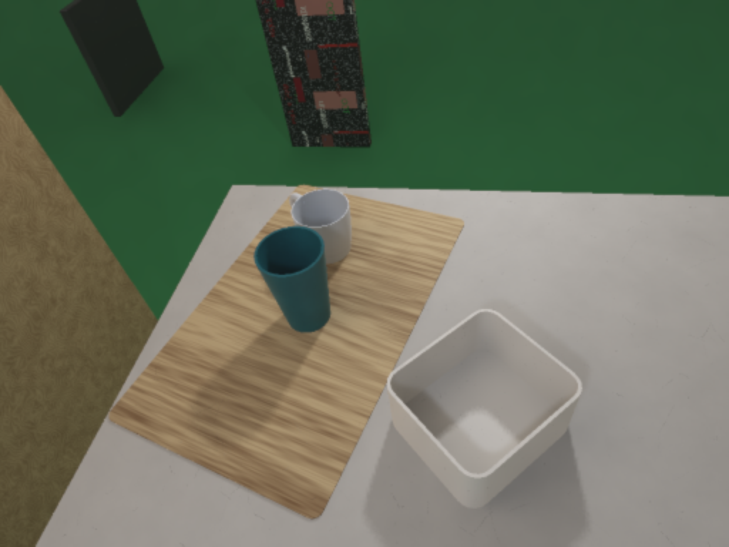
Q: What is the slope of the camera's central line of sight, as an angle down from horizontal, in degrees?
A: 47
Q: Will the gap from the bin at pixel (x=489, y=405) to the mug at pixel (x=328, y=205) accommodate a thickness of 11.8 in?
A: no
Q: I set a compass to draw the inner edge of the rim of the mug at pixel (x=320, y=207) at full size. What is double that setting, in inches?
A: 2.8
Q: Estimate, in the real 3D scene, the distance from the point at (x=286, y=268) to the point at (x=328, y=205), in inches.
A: 5.1
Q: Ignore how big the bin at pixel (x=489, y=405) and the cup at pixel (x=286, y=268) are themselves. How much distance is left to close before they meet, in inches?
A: 5.0
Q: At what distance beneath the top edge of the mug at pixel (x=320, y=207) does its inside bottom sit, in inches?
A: 2.6
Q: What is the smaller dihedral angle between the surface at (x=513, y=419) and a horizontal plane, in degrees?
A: 0
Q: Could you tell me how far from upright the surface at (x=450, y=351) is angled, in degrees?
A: 0
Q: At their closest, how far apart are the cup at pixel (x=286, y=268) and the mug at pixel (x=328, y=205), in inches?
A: 1.7
